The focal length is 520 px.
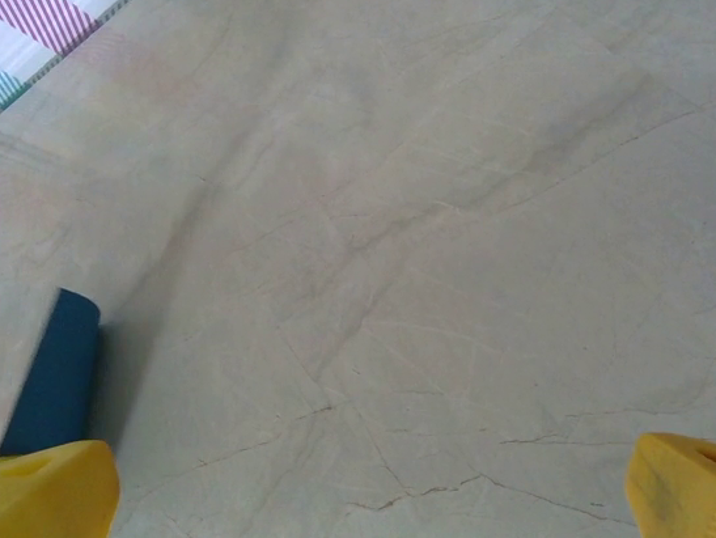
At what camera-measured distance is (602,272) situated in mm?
197

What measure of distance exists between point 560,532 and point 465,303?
0.095m

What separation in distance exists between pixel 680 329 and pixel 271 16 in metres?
0.333

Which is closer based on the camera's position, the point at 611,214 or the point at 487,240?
the point at 611,214

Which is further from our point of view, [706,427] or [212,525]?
[212,525]

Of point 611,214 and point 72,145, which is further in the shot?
point 72,145

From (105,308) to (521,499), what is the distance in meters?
0.339

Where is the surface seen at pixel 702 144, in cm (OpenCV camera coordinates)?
(12.8, -4.6, 18.8)

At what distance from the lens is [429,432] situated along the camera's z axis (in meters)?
0.221

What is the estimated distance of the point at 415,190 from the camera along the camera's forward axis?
258 millimetres

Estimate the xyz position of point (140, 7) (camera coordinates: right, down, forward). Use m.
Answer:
(-0.217, -0.262, 0.513)

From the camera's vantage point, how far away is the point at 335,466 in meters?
0.245

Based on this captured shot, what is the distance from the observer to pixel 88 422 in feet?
1.238

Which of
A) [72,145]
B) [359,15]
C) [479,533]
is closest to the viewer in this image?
[479,533]

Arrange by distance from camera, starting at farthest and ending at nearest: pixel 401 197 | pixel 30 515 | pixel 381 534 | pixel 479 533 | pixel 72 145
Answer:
pixel 72 145 → pixel 401 197 → pixel 381 534 → pixel 479 533 → pixel 30 515

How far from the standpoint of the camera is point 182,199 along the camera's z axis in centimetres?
37.8

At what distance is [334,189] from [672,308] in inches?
6.96

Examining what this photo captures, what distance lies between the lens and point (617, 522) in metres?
0.173

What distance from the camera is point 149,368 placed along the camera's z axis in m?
0.350

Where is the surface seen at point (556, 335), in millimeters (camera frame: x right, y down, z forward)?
(78, 26, 201)

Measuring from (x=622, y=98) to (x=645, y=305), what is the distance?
8.7cm

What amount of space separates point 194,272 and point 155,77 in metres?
0.216

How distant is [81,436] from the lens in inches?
14.32
